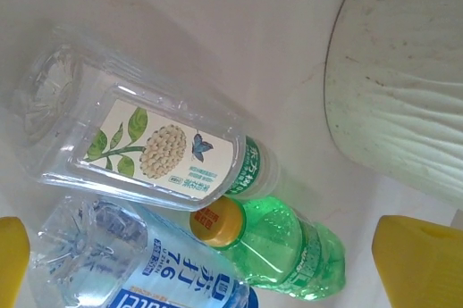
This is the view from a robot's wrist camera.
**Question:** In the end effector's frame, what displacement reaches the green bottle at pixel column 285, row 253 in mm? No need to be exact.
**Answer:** right 57, down 113 and forward 92

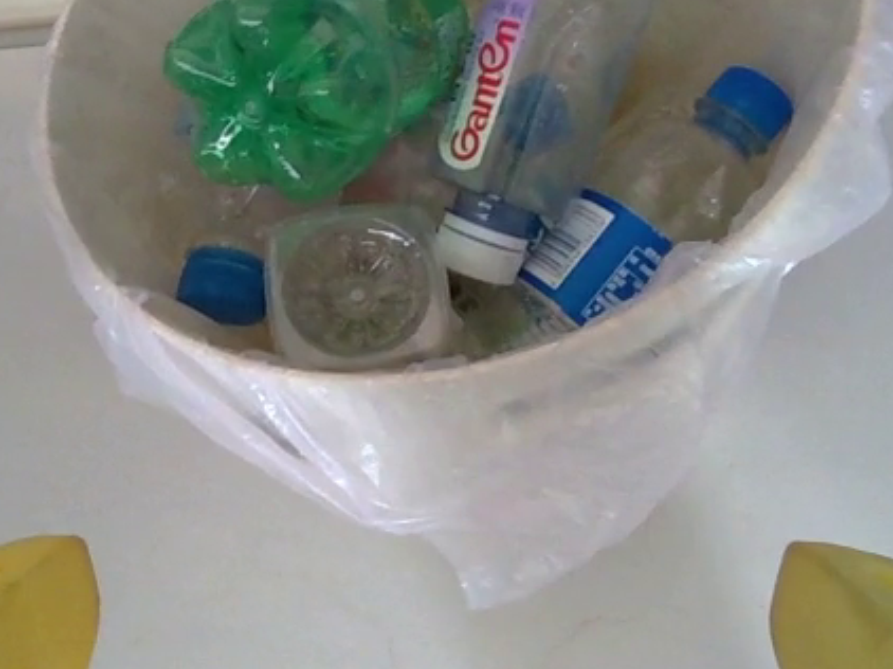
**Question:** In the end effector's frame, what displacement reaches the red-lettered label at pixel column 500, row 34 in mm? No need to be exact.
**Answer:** right 21, up 23 and forward 207

